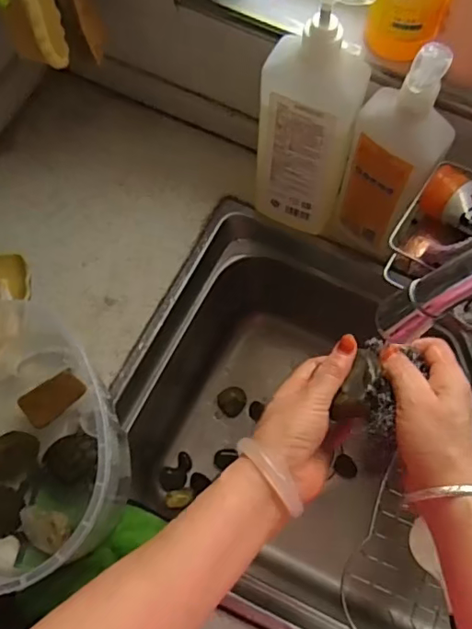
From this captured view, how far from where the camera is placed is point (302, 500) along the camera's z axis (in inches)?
14.87

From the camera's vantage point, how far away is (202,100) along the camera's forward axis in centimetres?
70.9

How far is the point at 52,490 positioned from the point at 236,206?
1.283 feet

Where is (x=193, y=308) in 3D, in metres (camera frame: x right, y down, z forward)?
(-0.052, -0.006, 0.677)

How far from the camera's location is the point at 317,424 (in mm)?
392

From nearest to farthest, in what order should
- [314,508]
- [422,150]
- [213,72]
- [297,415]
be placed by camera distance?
[297,415]
[422,150]
[213,72]
[314,508]

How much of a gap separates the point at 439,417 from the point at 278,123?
1.090 feet

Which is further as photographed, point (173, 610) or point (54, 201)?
point (54, 201)

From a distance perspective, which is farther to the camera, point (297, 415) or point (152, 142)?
point (152, 142)

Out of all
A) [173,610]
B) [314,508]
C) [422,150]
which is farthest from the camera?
[314,508]

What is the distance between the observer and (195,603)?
0.323 metres

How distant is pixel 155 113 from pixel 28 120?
16.6 centimetres

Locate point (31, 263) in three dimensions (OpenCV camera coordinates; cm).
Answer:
(-24.4, -6.0, 67.1)

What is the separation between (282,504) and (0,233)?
0.513 meters

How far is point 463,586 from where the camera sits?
324 mm

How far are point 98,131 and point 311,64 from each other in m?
0.352

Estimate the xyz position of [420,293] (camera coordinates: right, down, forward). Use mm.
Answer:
(106, -12, 306)

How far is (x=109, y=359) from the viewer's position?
25.12 inches

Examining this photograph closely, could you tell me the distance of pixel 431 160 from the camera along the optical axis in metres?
0.499

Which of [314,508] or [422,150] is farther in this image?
[314,508]

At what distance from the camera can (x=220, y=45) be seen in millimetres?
669

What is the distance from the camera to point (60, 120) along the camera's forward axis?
74.5cm

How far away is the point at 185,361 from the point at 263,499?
17.44 inches
